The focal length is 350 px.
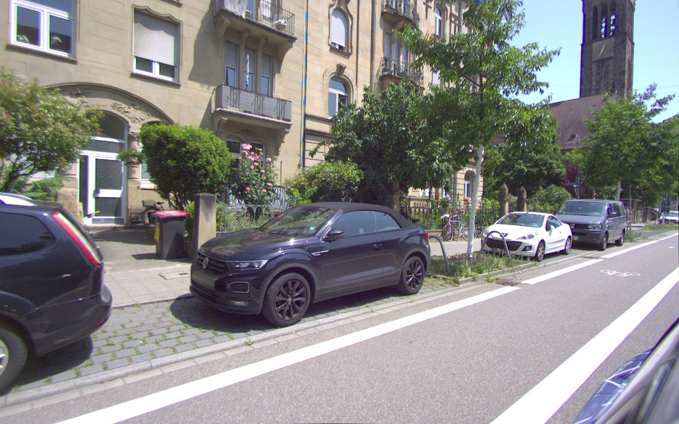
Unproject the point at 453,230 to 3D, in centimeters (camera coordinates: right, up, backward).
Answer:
(496, -91, -1462)

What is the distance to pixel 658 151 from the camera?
1767 cm

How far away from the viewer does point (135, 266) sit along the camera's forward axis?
7454mm

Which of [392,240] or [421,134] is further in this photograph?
[421,134]

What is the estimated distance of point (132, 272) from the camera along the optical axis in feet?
22.2

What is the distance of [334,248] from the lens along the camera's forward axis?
4.86 metres

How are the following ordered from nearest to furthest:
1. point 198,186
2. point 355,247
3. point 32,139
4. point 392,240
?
point 355,247, point 392,240, point 32,139, point 198,186

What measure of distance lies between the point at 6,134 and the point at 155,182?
157 inches

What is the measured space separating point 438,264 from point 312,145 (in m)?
10.1

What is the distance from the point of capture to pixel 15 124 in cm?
609

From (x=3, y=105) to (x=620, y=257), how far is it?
1651cm

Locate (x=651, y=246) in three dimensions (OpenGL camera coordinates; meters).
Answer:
(13.82, -1.60, -15.30)

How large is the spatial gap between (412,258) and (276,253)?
2.67m

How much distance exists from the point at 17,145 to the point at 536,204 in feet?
90.6

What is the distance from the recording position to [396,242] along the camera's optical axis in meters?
5.77

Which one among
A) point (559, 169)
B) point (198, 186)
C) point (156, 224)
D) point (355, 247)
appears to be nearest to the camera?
point (355, 247)

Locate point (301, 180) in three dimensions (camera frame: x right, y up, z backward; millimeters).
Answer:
(-1058, 849, -11083)

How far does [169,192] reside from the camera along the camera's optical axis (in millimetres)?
10560

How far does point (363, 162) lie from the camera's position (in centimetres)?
1192

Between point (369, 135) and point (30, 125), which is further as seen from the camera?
point (369, 135)

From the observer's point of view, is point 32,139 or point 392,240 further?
point 32,139

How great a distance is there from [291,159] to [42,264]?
547 inches

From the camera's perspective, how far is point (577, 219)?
13.9m
